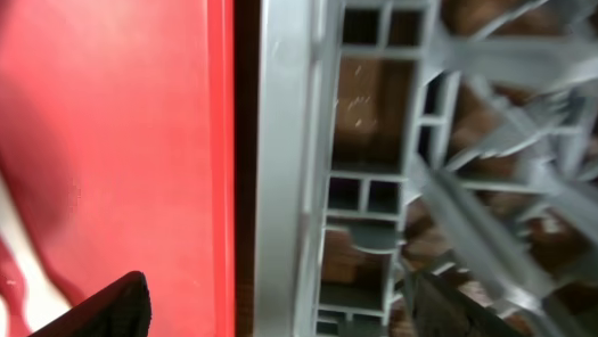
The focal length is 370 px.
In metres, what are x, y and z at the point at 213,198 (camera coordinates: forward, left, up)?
(0.189, 0.044, -0.015)

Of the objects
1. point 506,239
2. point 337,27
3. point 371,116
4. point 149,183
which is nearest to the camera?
point 506,239

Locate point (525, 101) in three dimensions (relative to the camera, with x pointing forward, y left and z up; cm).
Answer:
(15.3, -9.2, 2.7)

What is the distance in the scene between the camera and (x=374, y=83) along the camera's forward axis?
163mm

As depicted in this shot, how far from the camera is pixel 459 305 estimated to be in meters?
0.076

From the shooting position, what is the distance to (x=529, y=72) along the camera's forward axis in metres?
0.146

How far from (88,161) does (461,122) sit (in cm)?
18.4

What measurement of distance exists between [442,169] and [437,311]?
0.304 feet

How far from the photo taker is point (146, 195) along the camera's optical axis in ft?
0.631

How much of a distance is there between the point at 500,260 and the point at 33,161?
0.220 metres

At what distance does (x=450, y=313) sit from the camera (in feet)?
0.256

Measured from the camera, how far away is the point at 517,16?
0.481 ft

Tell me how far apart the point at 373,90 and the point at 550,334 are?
0.419 feet

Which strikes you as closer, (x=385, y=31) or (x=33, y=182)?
(x=385, y=31)

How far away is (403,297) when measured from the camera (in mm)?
192

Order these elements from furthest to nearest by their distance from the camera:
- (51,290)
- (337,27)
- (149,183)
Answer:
(51,290)
(149,183)
(337,27)

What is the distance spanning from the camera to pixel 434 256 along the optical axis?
18.8cm

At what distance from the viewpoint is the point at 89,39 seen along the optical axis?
0.169m

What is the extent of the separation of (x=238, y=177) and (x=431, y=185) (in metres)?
0.088

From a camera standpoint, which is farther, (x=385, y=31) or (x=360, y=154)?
(x=360, y=154)

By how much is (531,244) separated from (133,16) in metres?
0.215

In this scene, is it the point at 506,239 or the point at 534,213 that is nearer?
the point at 506,239

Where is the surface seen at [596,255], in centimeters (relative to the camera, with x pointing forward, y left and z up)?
(17.7, -13.7, -4.0)
